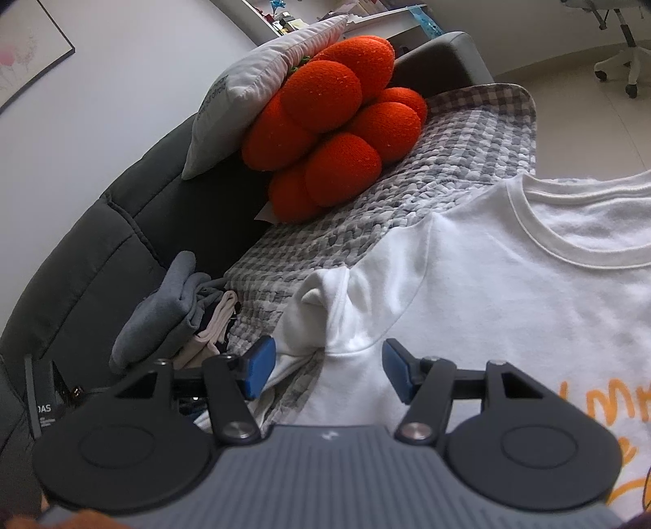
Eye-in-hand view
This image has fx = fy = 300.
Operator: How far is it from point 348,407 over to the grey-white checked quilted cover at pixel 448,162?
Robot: around 35.2 centimetres
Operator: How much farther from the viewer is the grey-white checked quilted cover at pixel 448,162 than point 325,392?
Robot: around 20.7 centimetres
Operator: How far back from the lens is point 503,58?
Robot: around 132.3 centimetres
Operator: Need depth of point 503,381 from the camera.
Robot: around 7.5 centimetres
